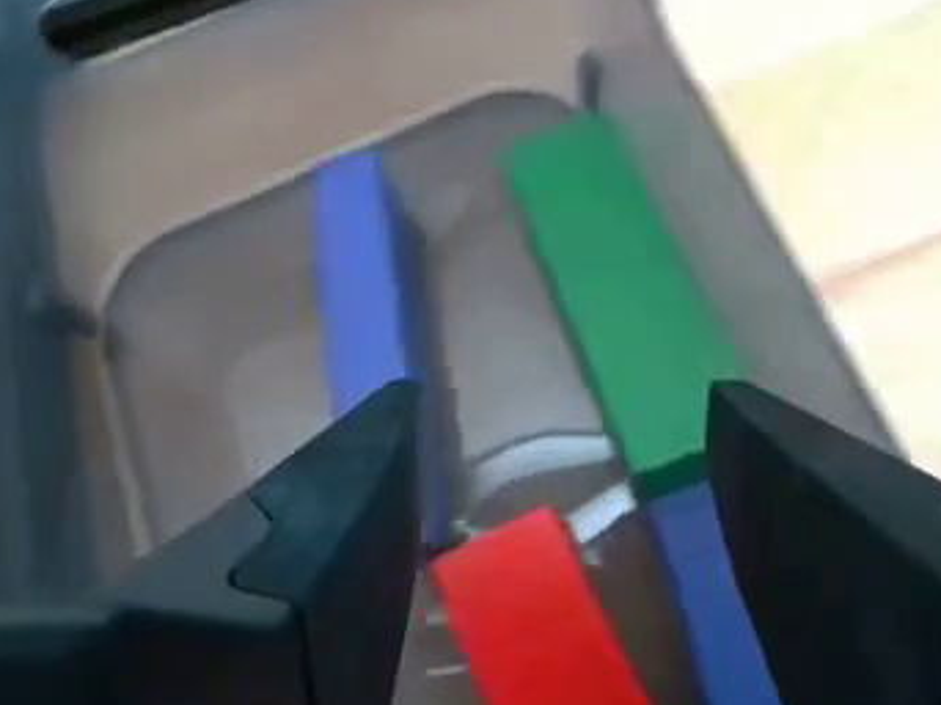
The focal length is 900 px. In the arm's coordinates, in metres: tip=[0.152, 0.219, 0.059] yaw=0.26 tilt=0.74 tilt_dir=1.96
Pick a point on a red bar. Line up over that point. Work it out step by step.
Red bar: pixel (537, 640)
Where the gripper would land: (573, 504)
Offset right in the image ~ -0.006 m
Offset up in the image ~ -0.024 m
Image right, in the arm's axes = (cos(yaw), sin(yaw)) = (cos(0.26), sin(0.26)) = (0.966, 0.257)
Image up, in the arm's axes = (-sin(yaw), cos(yaw)) = (-0.257, 0.966)
Move = offset right * image right + offset up * image up = -0.006 * (0.966, 0.257) + (-0.024) * (-0.257, 0.966) = (0.000, -0.025) m
Goal = tip + move = (0.152, 0.219) + (0.000, -0.025) = (0.152, 0.194) m
Distance to move = sqrt(0.000**2 + (-0.025)**2) = 0.025 m
Lined up to begin with (within 0.02 m)? 0.025 >= 0.02, so no
